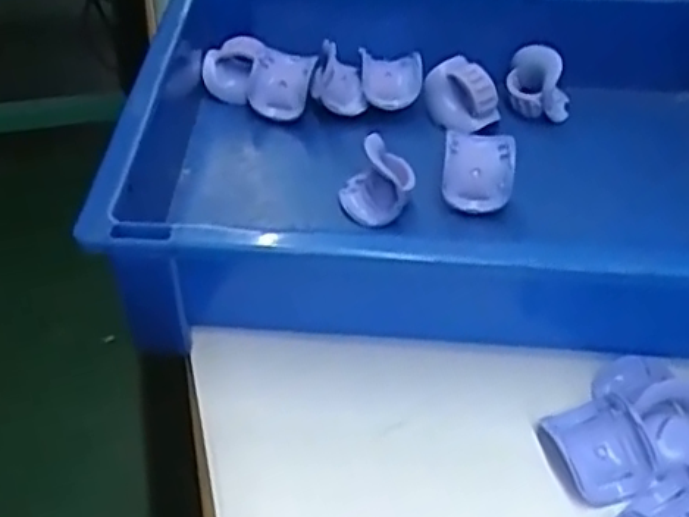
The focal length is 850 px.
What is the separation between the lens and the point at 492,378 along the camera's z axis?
0.34 metres

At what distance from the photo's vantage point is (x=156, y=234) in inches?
11.86

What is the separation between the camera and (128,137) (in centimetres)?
33.8

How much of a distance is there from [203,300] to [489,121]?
17.8cm

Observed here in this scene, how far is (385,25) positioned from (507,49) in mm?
66

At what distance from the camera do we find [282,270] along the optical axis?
1.085 ft

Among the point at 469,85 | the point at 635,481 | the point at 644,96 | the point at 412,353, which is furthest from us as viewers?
the point at 644,96

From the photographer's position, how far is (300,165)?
1.373 ft

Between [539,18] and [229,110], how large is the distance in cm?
16.8

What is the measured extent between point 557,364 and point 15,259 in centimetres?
124.2

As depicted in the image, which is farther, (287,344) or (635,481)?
(287,344)

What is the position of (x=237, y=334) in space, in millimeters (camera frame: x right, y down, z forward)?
(-45, 32, 353)

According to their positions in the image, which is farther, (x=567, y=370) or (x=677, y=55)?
(x=677, y=55)

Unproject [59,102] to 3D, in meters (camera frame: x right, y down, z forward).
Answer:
(-0.526, -0.289, 1.529)

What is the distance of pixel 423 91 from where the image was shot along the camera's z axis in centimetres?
42.6

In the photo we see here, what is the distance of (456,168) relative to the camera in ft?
1.26

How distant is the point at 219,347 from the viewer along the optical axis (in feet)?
1.15

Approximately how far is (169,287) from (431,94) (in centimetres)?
18.3

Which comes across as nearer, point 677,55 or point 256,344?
point 256,344

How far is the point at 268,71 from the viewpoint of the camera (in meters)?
0.43

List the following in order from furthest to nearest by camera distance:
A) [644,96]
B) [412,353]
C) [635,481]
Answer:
[644,96]
[412,353]
[635,481]

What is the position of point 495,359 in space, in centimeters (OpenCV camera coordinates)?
(6.1, 4.1, 34.7)

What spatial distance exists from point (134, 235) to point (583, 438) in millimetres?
182
